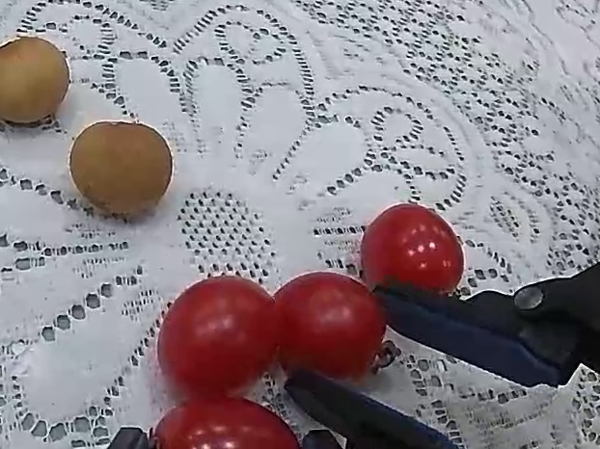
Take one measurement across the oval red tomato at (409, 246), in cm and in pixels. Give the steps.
Physical span ~ 2.9 cm
Endpoints: (362, 241), (462, 252)
Apparent span = sqrt((462 - 362)**2 + (252 - 241)**2) = 101 px
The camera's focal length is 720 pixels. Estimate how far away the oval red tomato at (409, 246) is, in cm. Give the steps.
Distance from the camera = focal length * physical span / apparent span = 720 * 2.9 / 101 = 20.7 cm
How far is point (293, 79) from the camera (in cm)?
26.0
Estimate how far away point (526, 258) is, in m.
0.247
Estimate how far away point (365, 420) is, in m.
0.156
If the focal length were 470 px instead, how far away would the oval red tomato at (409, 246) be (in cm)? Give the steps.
Distance from the camera = focal length * physical span / apparent span = 470 * 2.9 / 101 = 13.5 cm
